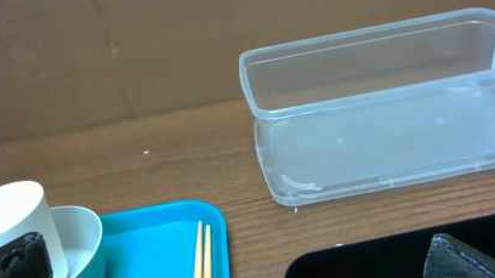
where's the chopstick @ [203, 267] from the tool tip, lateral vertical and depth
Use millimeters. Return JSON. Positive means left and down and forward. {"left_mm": 28, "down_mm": 185, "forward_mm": 172}
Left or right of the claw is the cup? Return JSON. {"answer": "left"}
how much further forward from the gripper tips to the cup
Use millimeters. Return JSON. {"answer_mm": 166}
